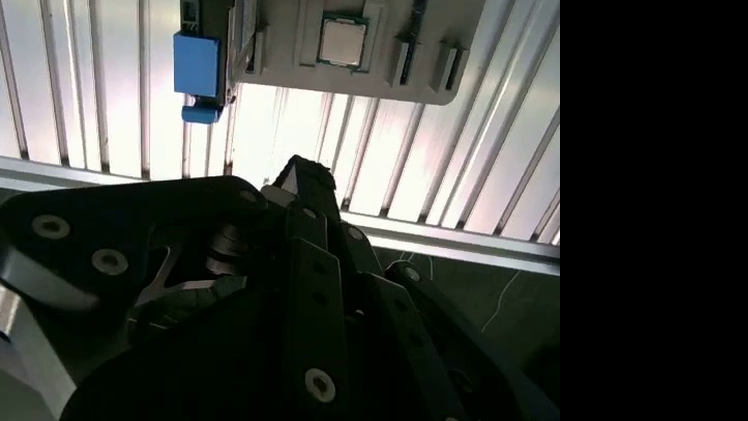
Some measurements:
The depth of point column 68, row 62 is 0.351 meters.
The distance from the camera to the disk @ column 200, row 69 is 0.190 meters.
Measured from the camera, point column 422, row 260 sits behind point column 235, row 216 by 1.392 meters.
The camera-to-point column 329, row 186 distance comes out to 0.157 meters.
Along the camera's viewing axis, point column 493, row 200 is 0.401 meters out.
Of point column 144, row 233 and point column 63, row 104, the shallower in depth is point column 144, row 233.
